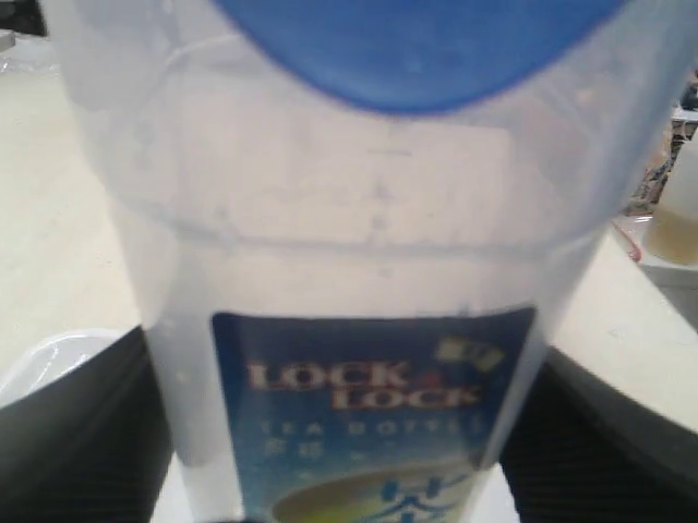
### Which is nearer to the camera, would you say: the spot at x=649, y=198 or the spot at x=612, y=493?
the spot at x=612, y=493

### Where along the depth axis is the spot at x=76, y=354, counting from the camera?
27.7 cm or so.

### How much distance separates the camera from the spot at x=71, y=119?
Estimated at 57.4 cm.

